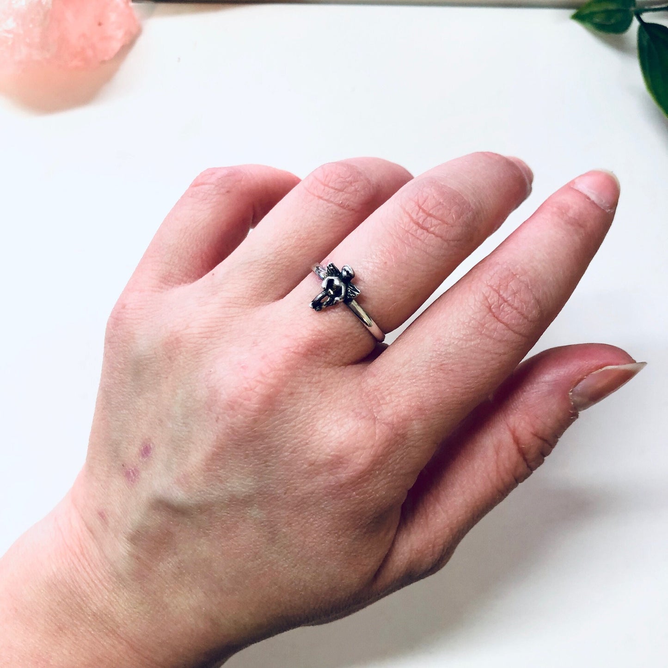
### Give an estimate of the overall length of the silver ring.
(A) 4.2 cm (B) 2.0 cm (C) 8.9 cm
B

